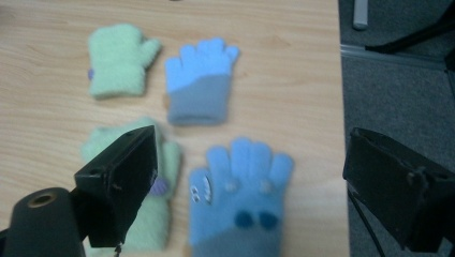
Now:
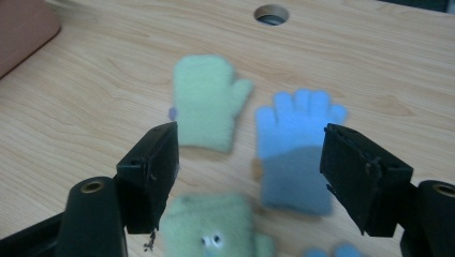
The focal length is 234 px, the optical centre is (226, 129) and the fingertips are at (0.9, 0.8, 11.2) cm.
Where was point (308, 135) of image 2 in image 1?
[207, 70]
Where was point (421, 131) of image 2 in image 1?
[297, 55]
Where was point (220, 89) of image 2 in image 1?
[131, 48]
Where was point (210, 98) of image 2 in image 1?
[122, 55]
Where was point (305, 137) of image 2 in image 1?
[205, 71]
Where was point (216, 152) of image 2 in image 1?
[131, 96]
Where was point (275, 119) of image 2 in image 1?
[181, 64]
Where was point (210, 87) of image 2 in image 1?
[122, 47]
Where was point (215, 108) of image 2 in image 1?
[126, 62]
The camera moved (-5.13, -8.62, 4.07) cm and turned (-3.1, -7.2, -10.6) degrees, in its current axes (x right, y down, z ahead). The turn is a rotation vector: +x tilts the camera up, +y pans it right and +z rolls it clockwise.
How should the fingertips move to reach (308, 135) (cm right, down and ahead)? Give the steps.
Same point in image 1: (207, 70)
Lens distortion: small
Without the rotation = (207, 70) rotated by (3.1, 7.2, 10.6) degrees = (249, 57)
Disparity in y = 57 - 135 = -78 px
Pixels from centre = 57 - 129 = -72 px
Depth = (focal length * move down - pixels from centre * move ahead) / disparity = (234 * (-8.62) - (-72) * 4.07) / (-78) = (-2017.08 - (-293.04)) / (-78) = -1724.04 / (-78) = 22.1 cm
Right of the camera = (x - centre x) * depth / focal length = (308 - 226) * 22.1 / 234 = 7.7 cm
Down from the camera = (y - centre y) * depth / focal length = (135 - 129) * 22.1 / 234 = 0.6 cm
Offset = (right, down, depth) - fingertips = (7.7, 0.6, 22.1) - (0.9, 0.8, 11.2) = (6.8, -0.2, 10.9) cm
Between the fingers? no
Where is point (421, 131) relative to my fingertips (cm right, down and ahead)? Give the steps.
Same point in image 1: (297, 55)
Lens distortion: small
Without the rotation = (297, 55) rotated by (3.1, 7.2, 10.6) degrees = (347, 55)
Disparity in y = 55 - 131 = -76 px
Pixels from centre = 55 - 129 = -74 px
Depth = (focal length * move down - pixels from centre * move ahead) / disparity = (234 * (-8.62) - (-74) * 4.07) / (-76) = (-2017.08 - (-301.18)) / (-76) = -1715.9 / (-76) = 22.6 cm
Right of the camera ≈ 19.1 cm
Down from the camera ≈ 0.2 cm
Offset = (right, down, depth) - fingertips = (19.1, 0.2, 22.6) - (0.9, 0.8, 11.2) = (18.2, -0.6, 11.4) cm
Between the fingers? no
